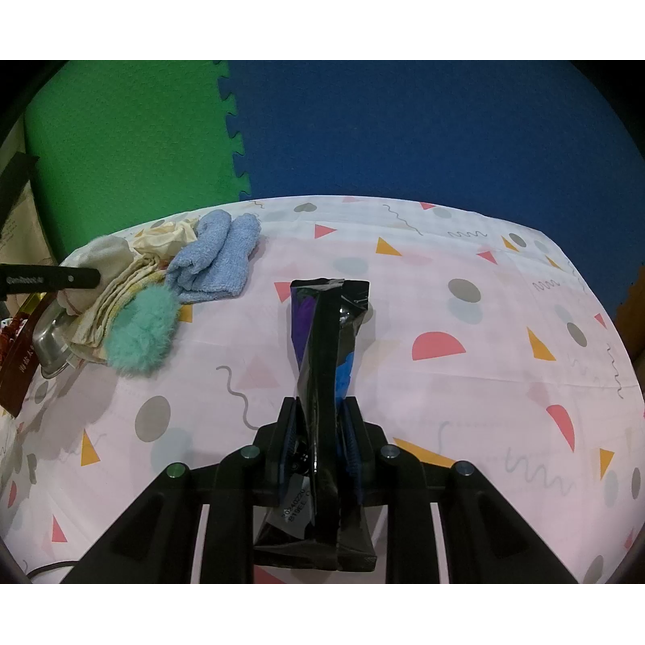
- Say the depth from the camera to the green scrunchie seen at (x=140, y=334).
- 5.4 in
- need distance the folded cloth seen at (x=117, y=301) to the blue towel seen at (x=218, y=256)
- 3.9 in
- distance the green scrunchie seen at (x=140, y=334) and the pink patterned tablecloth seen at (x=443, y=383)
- 7.7 in
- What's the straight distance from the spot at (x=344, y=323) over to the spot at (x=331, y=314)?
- 0.4 in
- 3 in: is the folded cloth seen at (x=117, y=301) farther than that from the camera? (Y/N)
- Y
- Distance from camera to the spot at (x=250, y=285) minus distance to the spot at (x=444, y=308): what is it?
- 1.2 in
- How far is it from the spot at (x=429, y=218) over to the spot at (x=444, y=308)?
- 6.9 in
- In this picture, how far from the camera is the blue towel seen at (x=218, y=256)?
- 7.6 in
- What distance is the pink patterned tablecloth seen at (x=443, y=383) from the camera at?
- 5.1 in
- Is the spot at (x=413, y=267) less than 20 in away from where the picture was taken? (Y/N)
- Y
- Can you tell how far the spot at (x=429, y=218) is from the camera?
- 10.8 in
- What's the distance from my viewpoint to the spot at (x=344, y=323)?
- 4.8 in
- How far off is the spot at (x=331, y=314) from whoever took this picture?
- 4.5 in
